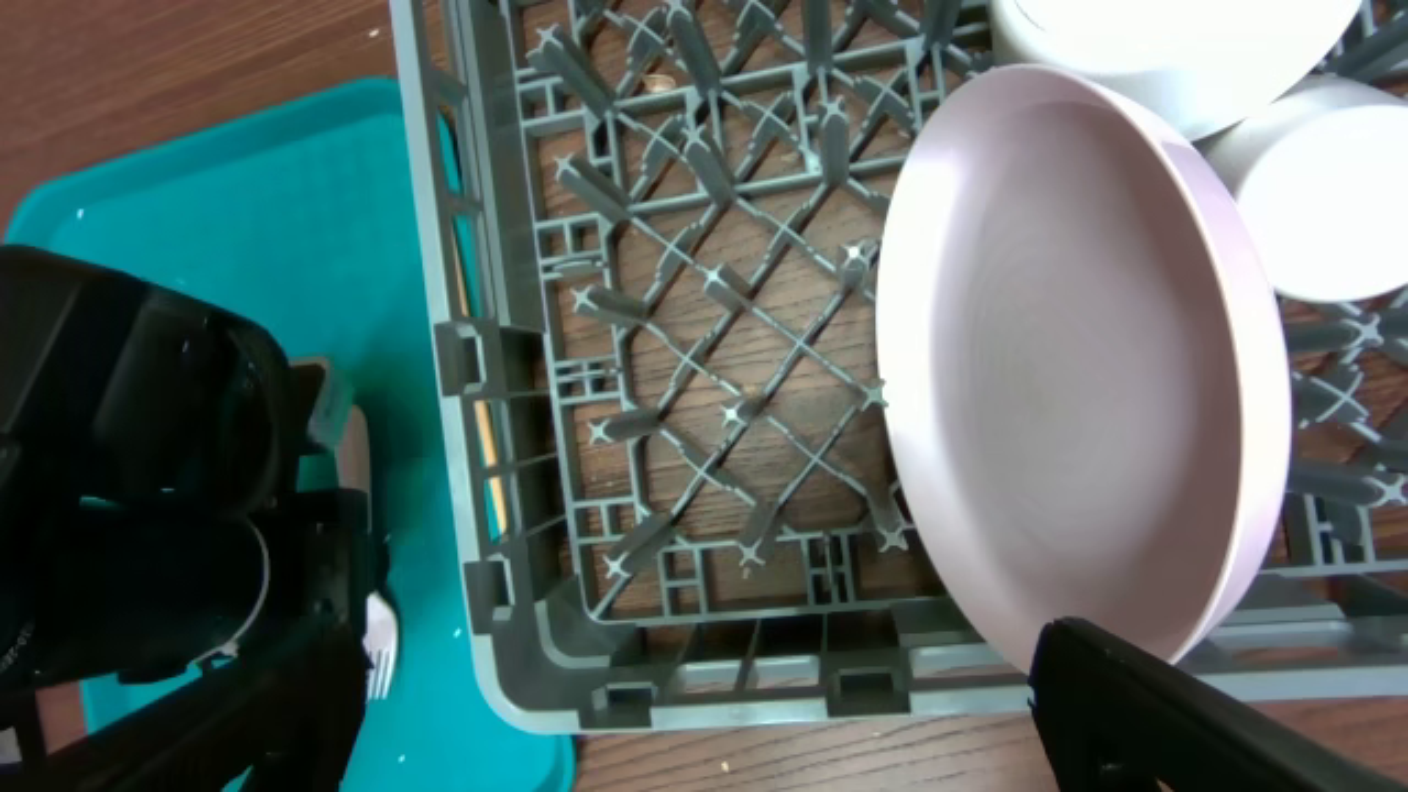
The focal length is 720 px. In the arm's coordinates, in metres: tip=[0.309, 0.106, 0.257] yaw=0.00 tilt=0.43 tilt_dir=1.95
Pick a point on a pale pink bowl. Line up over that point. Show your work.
Pale pink bowl: at (1087, 377)
Spot straight below the gripper: (788, 450)
Error right in the picture: about 0.096 m
Error up in the picture: about 0.037 m
Picture right, in the arm's axes = (cos(yaw), sin(yaw)) = (cos(0.00), sin(0.00)) = (1.000, 0.000)
Picture up, in the arm's axes = (-sin(yaw), cos(yaw)) = (0.000, 1.000)
Move = error right * picture right + error up * picture up = 0.096 * (1.000, 0.000) + 0.037 * (0.000, 1.000) = (0.096, 0.037) m
Goal = tip + move = (0.309, 0.106) + (0.096, 0.037) = (0.405, 0.143) m
Distance to move = sqrt(0.096^2 + 0.037^2) = 0.103 m
Lined up before the move (within 0.02 m)? 0.103 >= 0.02, so no
